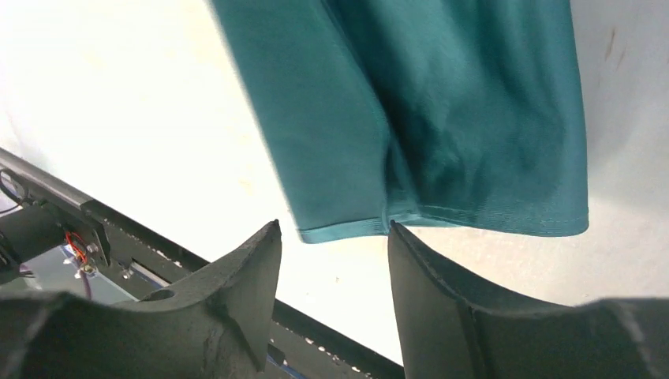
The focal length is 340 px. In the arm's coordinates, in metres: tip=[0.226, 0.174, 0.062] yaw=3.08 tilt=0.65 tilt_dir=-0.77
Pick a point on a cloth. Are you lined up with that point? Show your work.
Cloth: at (414, 94)
Spot straight below the gripper: (375, 187)
Gap right in the image ≈ 0.014 m
Gap up in the image ≈ 0.050 m
Image right, in the arm's axes = (cos(yaw), sin(yaw)) = (cos(3.08), sin(3.08)) = (-0.998, 0.062)
Image up, in the arm's axes = (-sin(yaw), cos(yaw)) = (-0.062, -0.998)
Move = gap right * image right + gap up * image up = 0.014 * (-0.998, 0.062) + 0.050 * (-0.062, -0.998) = (-0.017, -0.049) m
Goal = tip + move = (0.226, 0.174) + (-0.017, -0.049) = (0.209, 0.125) m
Length of the move = sqrt((-0.017)^2 + (-0.049)^2) = 0.052 m
Lined up (within 0.02 m)? 0.052 >= 0.02, so no
